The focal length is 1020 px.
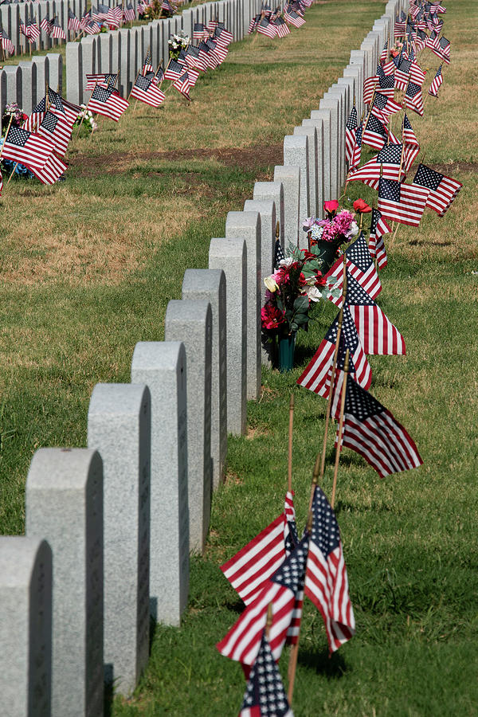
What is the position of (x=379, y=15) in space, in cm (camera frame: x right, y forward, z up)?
(528, 3828, 1288)

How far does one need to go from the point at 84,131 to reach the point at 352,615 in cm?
1464

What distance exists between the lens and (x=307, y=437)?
5824mm

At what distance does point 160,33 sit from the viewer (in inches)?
997

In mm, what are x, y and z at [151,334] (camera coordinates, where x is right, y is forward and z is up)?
(-646, 7547, 180)

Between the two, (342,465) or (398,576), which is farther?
(342,465)

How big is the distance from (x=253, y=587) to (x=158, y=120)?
51.2ft

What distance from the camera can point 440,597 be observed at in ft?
13.6

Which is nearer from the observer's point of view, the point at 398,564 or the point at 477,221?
the point at 398,564

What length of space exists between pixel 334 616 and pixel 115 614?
2.33 ft

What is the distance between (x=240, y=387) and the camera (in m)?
5.79

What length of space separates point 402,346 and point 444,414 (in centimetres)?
50

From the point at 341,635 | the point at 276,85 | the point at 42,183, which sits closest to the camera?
the point at 341,635

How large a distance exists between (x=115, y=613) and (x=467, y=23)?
115 ft

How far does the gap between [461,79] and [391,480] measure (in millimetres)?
19422

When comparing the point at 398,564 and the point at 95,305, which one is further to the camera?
the point at 95,305

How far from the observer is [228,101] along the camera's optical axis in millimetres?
20547

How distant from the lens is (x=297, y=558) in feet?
9.90

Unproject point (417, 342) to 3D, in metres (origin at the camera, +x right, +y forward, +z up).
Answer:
(1.31, 7.48, 0.11)

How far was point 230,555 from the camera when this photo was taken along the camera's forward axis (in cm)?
452

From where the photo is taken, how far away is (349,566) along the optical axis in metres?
4.34

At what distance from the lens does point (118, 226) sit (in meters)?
10.9

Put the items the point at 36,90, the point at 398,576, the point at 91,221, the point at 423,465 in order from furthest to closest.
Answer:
the point at 36,90 > the point at 91,221 > the point at 423,465 > the point at 398,576
